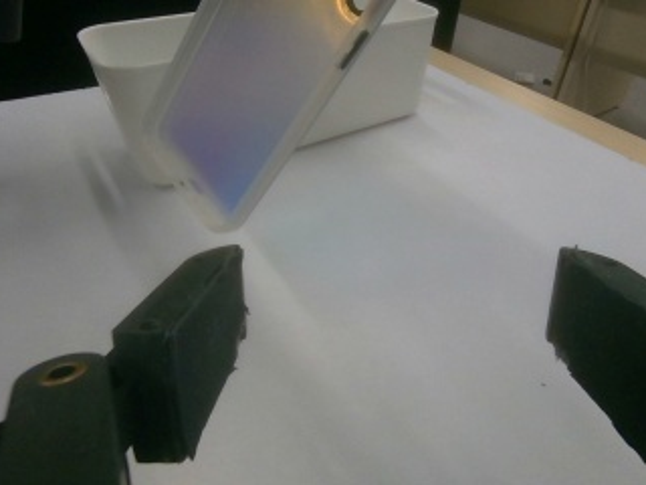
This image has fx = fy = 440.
What's the camera's distance to the spot at [465, 336]?
A: 110.9 cm
B: 51.0 cm
C: 241.1 cm
D: 23.4 cm
D
Is the gap between the camera and the spot at [144, 269] smaller than 16 cm?
A: No
B: Yes
A
Quick check: how far is the spot at [608, 126] from the spot at [364, 263]?
A: 77.4 cm
B: 36.8 cm
C: 53.3 cm
B
Next: the spot at [364, 263] or the spot at [608, 126], which is closer to the camera?
A: the spot at [608, 126]
B: the spot at [364, 263]
B
is the spot at [330, 126] behind the spot at [612, 231] depth-wise
A: No
B: Yes
B
Need depth of the spot at [606, 43] from the camera.
A: 64.5 cm
B: 141.7 cm
B
